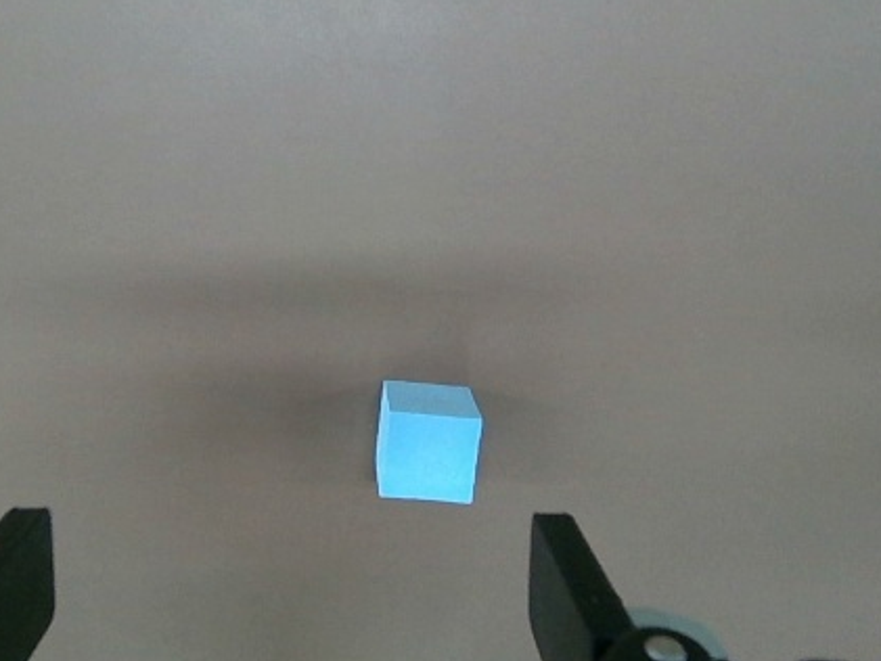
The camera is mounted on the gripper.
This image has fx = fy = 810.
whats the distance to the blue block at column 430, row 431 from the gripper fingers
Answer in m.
0.368
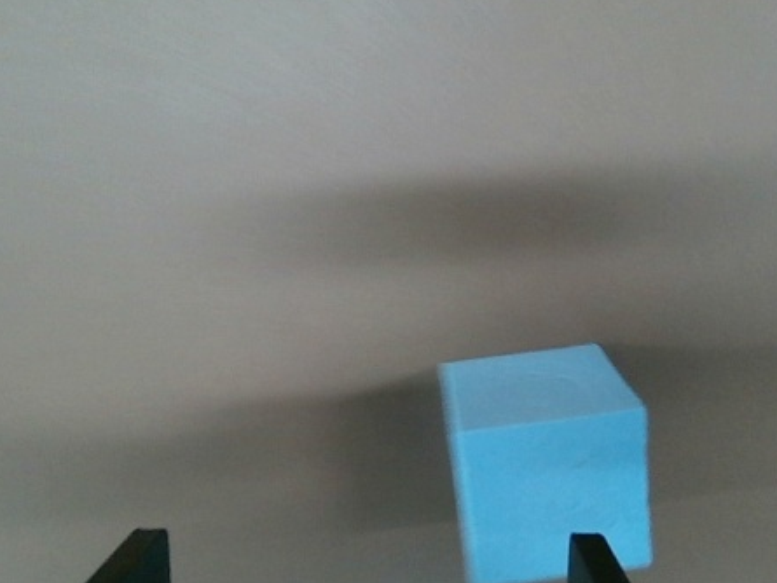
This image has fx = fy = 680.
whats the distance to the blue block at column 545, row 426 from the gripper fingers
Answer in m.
0.055
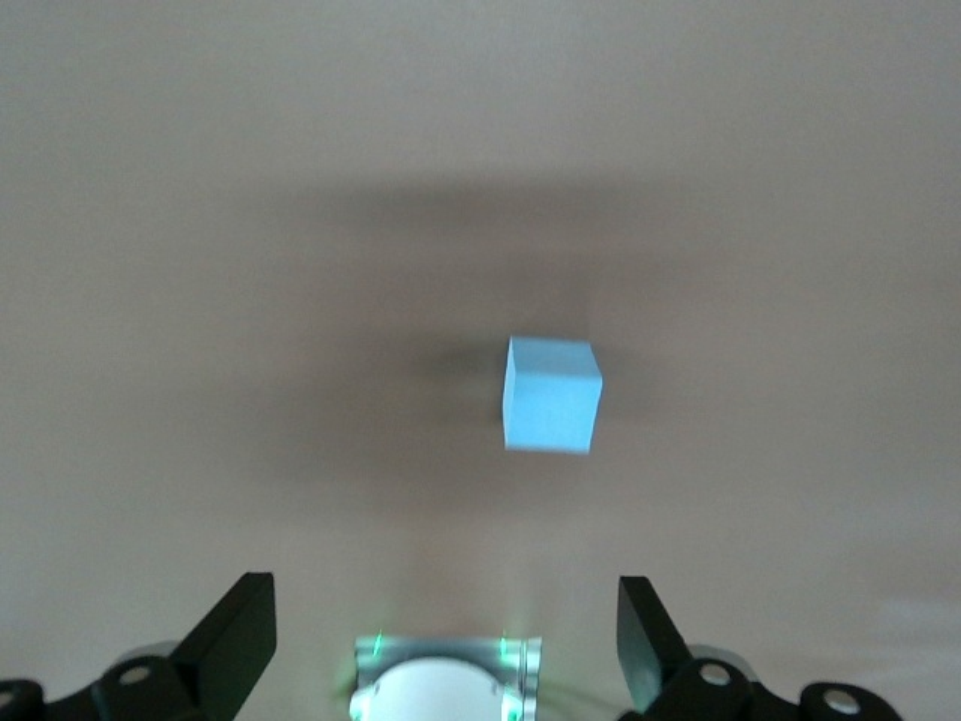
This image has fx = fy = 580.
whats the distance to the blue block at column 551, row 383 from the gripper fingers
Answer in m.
0.247
